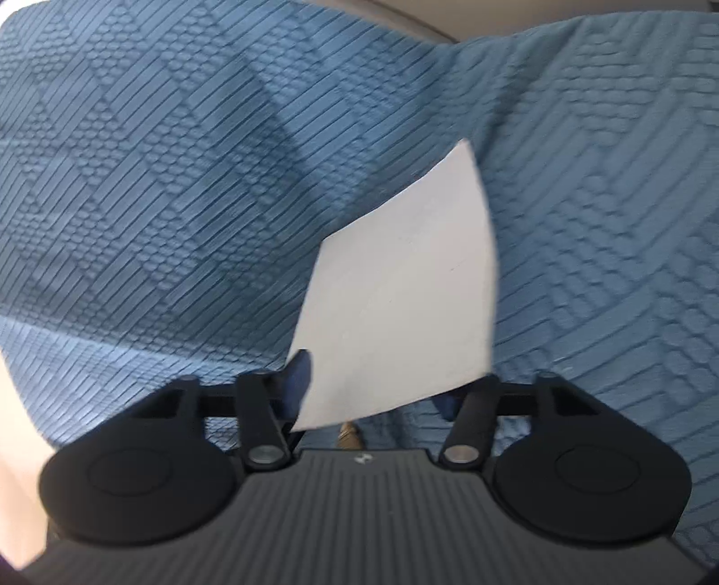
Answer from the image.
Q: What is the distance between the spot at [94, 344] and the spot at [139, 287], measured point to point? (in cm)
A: Estimated: 9.9 centimetres.
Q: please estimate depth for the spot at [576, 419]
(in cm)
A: The depth is 6.0 centimetres.
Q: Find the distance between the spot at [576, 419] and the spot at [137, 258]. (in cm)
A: Straight line: 32.1 centimetres.
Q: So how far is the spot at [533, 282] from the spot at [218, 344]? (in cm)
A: roughly 27.5 centimetres
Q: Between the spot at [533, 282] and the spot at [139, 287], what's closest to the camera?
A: Closer: the spot at [533, 282]
